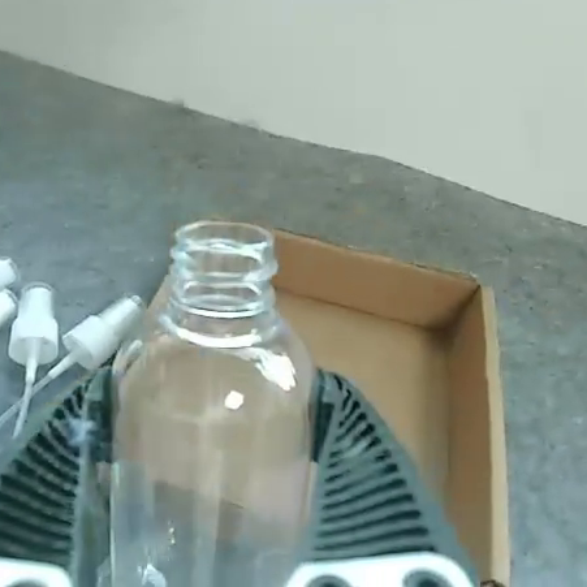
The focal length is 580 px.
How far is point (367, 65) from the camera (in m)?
0.411
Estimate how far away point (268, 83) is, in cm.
44.8
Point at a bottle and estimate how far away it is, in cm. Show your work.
Position in the image: (214, 379)
Edges: (112, 403), (310, 405)
Apparent span = sqrt((310 - 112)**2 + (405 - 403)**2) = 198 px
Actual span ~ 3.8 cm
Distance from the camera = focal length * actual span / apparent span = 580 * 3.8 / 198 = 11.1 cm
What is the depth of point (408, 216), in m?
0.402
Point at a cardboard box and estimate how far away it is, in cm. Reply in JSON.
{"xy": [408, 329], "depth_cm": 32.2}
